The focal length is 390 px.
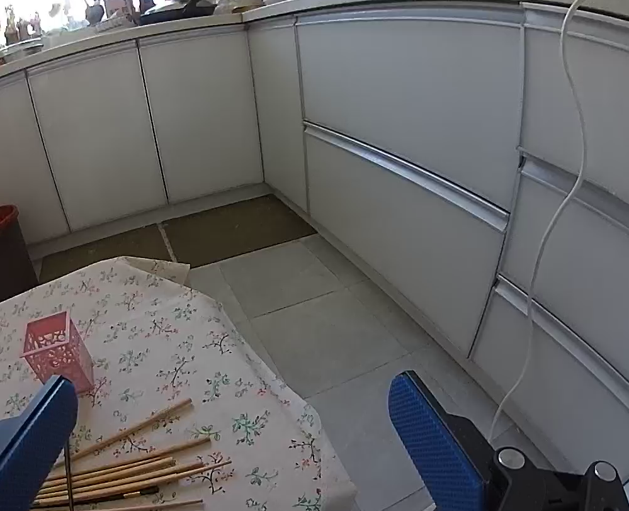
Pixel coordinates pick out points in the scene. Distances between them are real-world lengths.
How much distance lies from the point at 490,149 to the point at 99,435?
714mm

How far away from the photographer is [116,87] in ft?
3.707

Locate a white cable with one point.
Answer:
(583, 141)

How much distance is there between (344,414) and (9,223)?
43.89 inches

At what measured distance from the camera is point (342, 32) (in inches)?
31.67

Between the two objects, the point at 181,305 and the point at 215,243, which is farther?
the point at 215,243

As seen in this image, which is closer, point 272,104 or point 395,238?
point 395,238

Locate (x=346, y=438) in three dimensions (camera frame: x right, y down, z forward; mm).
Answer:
(76, 355, 703)

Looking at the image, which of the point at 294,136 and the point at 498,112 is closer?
the point at 498,112

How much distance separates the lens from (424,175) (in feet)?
2.471

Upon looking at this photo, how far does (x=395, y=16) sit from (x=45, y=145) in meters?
1.185

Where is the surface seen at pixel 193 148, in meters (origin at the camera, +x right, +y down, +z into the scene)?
(-0.446, -0.411, 1.386)

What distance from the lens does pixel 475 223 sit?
0.658 metres

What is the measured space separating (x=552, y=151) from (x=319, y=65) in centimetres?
67.7

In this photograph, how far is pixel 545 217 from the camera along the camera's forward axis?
512 millimetres

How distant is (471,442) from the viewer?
8.2cm

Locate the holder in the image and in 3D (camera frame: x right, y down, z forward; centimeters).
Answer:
(58, 353), at (-33.0, 12.9, 41.7)

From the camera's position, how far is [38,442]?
0.229 ft

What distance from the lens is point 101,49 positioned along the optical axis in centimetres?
103.8
